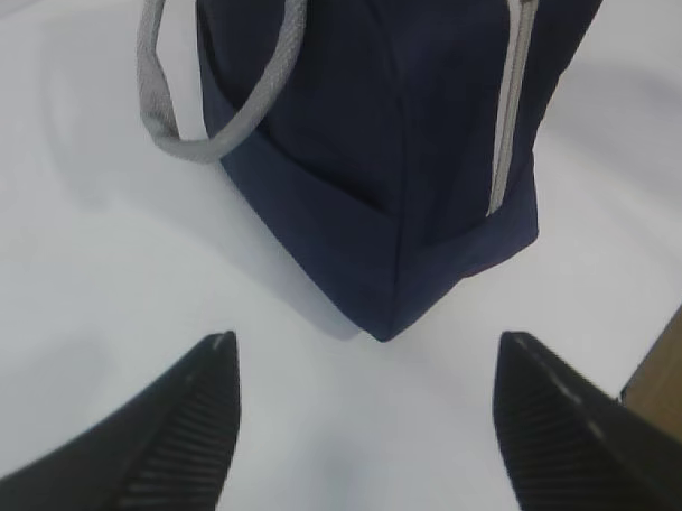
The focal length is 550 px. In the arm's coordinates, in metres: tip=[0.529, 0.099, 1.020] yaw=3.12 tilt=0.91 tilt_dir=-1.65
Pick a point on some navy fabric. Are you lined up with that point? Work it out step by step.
Navy fabric: pixel (364, 170)
Spot straight below the gripper: (330, 491)
Error right in the image ~ 0.006 m
Error up in the image ~ 0.111 m
Image right, in the arm's axes = (cos(yaw), sin(yaw)) = (cos(3.12), sin(3.12)) = (-1.000, 0.022)
Image up, in the arm's axes = (-sin(yaw), cos(yaw)) = (-0.022, -1.000)
Move = error right * image right + error up * image up = 0.006 * (-1.000, 0.022) + 0.111 * (-0.022, -1.000) = (-0.008, -0.111) m
New position = tip + move = (0.529, 0.099) + (-0.008, -0.111) = (0.521, -0.012) m
Length of the move = sqrt((-0.008)**2 + (-0.111)**2) = 0.111 m
Lined up (within 0.02 m)? 0.111 >= 0.02, so no
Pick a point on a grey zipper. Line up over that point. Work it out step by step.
Grey zipper: pixel (521, 9)
Spot straight below the gripper: (330, 491)
Error right in the image ~ 0.058 m
Error up in the image ~ 0.139 m
Image right, in the arm's axes = (cos(yaw), sin(yaw)) = (cos(3.12), sin(3.12)) = (-1.000, 0.022)
Image up, in the arm's axes = (-sin(yaw), cos(yaw)) = (-0.022, -1.000)
Move = error right * image right + error up * image up = 0.058 * (-1.000, 0.022) + 0.139 * (-0.022, -1.000) = (-0.061, -0.138) m
New position = tip + move = (0.529, 0.099) + (-0.061, -0.138) = (0.468, -0.039) m
Length of the move = sqrt((-0.061)**2 + (-0.138)**2) = 0.151 m
Lined up already (within 0.02 m)? 0.151 >= 0.02, so no
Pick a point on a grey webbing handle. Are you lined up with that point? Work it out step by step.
Grey webbing handle: pixel (155, 99)
Spot straight below the gripper: (330, 491)
Error right in the image ~ -0.116 m
Error up in the image ~ 0.202 m
Image right, in the arm's axes = (cos(yaw), sin(yaw)) = (cos(3.12), sin(3.12)) = (-1.000, 0.022)
Image up, in the arm's axes = (-sin(yaw), cos(yaw)) = (-0.022, -1.000)
Move = error right * image right + error up * image up = -0.116 * (-1.000, 0.022) + 0.202 * (-0.022, -1.000) = (0.112, -0.205) m
New position = tip + move = (0.529, 0.099) + (0.112, -0.205) = (0.641, -0.106) m
Length of the move = sqrt(0.112**2 + (-0.205)**2) = 0.234 m
Lined up (within 0.02 m)? 0.234 >= 0.02, so no
